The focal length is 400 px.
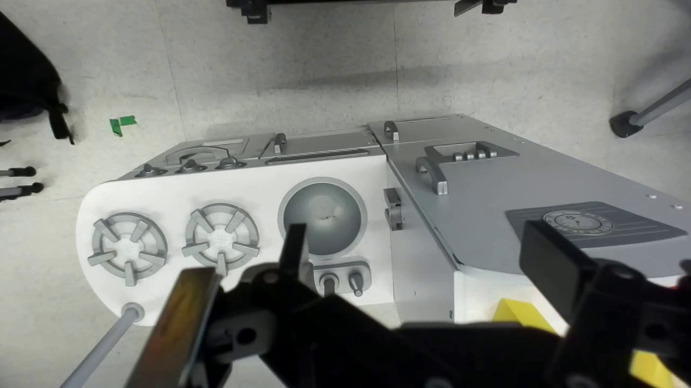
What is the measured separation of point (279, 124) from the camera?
3.801ft

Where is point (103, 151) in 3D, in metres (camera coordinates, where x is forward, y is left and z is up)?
(1.172, 0.712, 0.127)

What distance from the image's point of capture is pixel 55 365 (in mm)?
1403

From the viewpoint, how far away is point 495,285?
1.141ft

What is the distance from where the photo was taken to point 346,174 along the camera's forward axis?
0.721m

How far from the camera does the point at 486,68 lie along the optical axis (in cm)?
112.4

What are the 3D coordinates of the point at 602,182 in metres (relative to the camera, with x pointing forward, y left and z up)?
(0.500, -0.324, 0.014)

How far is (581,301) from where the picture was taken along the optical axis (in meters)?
0.096

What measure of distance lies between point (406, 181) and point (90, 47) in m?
1.003

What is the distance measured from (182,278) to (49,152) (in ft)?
4.432

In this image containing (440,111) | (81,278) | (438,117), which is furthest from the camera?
(81,278)

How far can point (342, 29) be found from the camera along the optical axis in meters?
1.079

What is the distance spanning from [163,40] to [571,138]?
1.211m

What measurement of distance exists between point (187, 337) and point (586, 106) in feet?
4.416

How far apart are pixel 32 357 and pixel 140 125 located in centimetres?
95.5

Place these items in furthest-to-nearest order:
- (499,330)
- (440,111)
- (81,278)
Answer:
(81,278)
(440,111)
(499,330)

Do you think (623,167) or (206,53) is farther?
(623,167)

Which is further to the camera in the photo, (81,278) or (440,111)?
(81,278)

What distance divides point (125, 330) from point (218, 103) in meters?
0.649

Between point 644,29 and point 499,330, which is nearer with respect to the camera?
point 499,330

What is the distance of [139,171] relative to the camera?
0.774 meters

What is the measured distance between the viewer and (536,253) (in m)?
0.150

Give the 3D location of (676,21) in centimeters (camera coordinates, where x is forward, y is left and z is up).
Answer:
(109.7, -91.6, 47.9)
